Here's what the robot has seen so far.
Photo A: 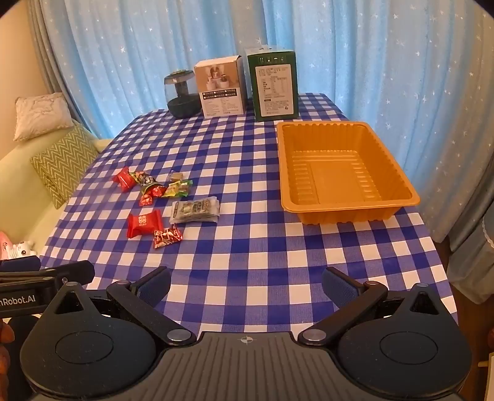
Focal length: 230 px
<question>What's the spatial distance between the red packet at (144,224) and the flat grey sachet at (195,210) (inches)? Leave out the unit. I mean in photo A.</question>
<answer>3.8</answer>
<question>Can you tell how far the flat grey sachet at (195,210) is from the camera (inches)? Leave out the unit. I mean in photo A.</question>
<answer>15.2</answer>
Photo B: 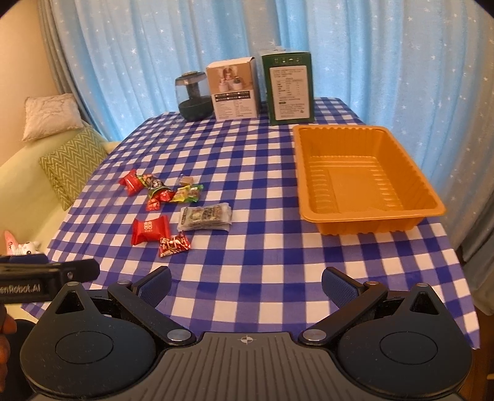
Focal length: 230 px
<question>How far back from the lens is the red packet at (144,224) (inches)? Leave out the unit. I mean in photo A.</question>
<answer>14.8</answer>
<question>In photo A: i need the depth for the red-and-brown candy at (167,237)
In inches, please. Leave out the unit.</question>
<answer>14.3</answer>
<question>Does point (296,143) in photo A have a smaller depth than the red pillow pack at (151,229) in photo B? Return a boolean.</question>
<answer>False</answer>
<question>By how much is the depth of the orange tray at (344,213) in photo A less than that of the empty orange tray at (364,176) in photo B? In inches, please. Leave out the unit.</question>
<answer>3.3</answer>
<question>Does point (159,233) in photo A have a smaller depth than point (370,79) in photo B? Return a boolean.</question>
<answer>True</answer>
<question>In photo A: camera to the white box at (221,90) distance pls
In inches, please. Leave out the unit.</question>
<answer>25.3</answer>
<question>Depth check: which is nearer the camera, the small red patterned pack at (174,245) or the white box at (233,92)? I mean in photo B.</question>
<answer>small red patterned pack</answer>
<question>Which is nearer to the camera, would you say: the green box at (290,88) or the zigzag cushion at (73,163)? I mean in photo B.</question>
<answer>green box</answer>
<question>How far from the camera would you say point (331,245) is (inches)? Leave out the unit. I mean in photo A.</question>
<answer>12.9</answer>
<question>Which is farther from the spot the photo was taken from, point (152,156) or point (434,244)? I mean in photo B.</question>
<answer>point (152,156)</answer>
